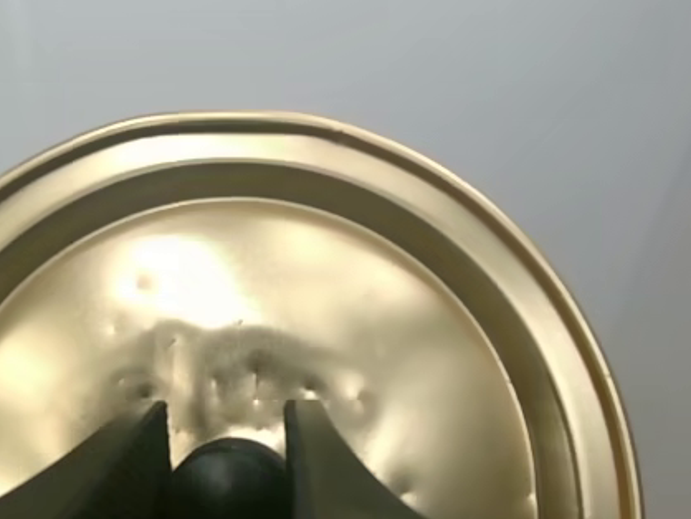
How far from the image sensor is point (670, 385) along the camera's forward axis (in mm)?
560

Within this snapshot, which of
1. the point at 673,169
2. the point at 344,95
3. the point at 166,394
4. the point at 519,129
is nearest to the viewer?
the point at 166,394

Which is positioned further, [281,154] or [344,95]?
[344,95]

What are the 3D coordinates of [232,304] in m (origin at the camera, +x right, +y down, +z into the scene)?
(-0.027, 0.011, 0.150)

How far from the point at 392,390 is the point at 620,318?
434mm

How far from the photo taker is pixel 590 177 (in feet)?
1.633

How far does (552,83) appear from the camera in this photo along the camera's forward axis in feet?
1.552

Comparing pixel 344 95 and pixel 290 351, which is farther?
pixel 344 95

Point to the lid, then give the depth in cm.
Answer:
(253, 319), 14.9 cm

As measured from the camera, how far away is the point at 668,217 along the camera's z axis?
1.727 feet

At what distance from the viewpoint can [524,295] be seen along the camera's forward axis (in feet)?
0.488

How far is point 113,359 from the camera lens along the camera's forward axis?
0.144 metres

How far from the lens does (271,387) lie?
0.479 feet

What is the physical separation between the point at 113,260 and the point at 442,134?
0.337 m

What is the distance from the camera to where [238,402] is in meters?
0.144

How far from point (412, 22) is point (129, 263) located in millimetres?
338

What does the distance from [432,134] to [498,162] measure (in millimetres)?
56

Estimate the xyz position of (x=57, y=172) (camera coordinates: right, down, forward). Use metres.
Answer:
(-0.068, -0.020, 0.147)
